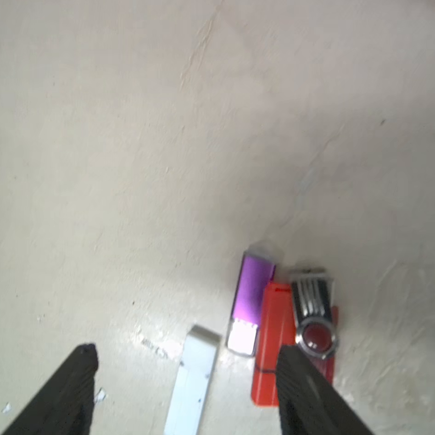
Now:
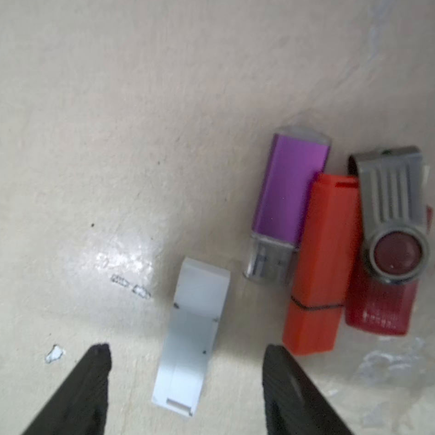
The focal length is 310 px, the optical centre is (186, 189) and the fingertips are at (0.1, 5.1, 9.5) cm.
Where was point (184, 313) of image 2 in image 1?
[186, 370]
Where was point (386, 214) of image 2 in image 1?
[308, 310]
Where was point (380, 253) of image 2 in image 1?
[306, 336]
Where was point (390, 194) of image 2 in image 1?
[309, 297]
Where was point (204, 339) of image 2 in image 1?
[199, 391]
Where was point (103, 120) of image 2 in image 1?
[145, 237]
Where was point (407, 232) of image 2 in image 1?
[321, 324]
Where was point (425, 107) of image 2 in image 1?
[333, 243]
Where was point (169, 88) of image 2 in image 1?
[183, 221]
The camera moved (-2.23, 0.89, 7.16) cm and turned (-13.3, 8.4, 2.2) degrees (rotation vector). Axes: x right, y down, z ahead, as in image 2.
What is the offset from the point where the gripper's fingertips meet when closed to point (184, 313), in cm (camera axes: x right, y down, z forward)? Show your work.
Same point in image 1: (186, 370)
Lens distortion: small
With the camera's turn undone = (186, 370) rotated by (13.3, -8.4, -2.2) degrees = (147, 285)
Disparity in x = 147 − 184 = -37 px
Pixels from centre = 147 − 186 = -39 px
Depth = (focal length × move right − pixels from centre × move ahead) ÷ disparity = (310 × (-2.23) − (-39) × 7.16) ÷ (-37) = (-691.3 − (-279.24)) ÷ (-37) = -412.06 ÷ (-37) = 11.1 cm
Right of the camera ≈ -0.1 cm
Down from the camera ≈ 4.2 cm
From the fingertips = (right, down, depth) − fingertips = (-0.1, 4.2, 11.1) − (0.1, 5.1, 9.5) = (-0.2, -0.9, 1.6) cm
Between the fingers? no
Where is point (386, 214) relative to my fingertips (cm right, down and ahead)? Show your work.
Same point in image 1: (308, 310)
Lens distortion: small
With the camera's turn undone = (308, 310) rotated by (13.3, -8.4, -2.2) degrees = (255, 226)
Disparity in x = 255 − 386 = -131 px
Pixels from centre = 255 − 186 = 69 px
Depth = (focal length × move right − pixels from centre × move ahead) ÷ disparity = (310 × (-2.23) − 69 × 7.16) ÷ (-131) = (-691.3 − 494.04) ÷ (-131) = -1185.34 ÷ (-131) = 9.0 cm
Right of the camera = (x − centre x) × depth ÷ focal length = (386 − 186) × 9.0 ÷ 310 = 5.8 cm
Down from the camera = (y − centre y) × depth ÷ focal length = (214 − 189) × 9.0 ÷ 310 = 0.7 cm
From the fingertips = (right, down, depth) − fingertips = (5.8, 0.7, 9.0) − (0.1, 5.1, 9.5) = (5.7, -4.4, -0.5) cm
Between the fingers? no
